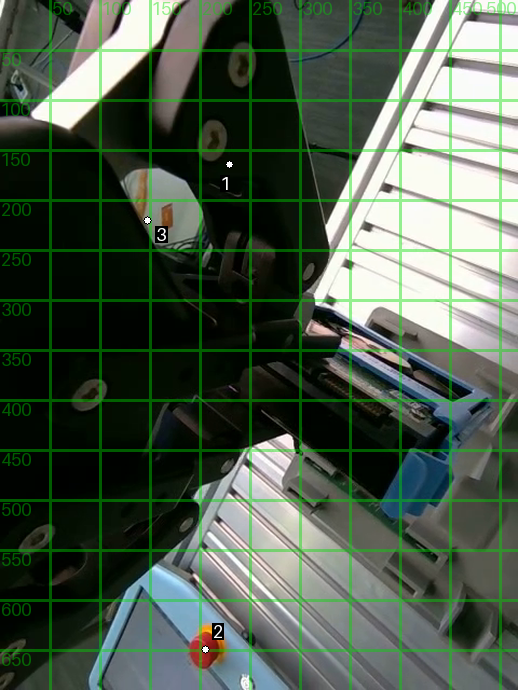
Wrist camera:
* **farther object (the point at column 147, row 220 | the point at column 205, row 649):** the point at column 147, row 220
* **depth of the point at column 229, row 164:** 7.5 cm
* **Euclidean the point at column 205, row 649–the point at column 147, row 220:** 140.3 cm
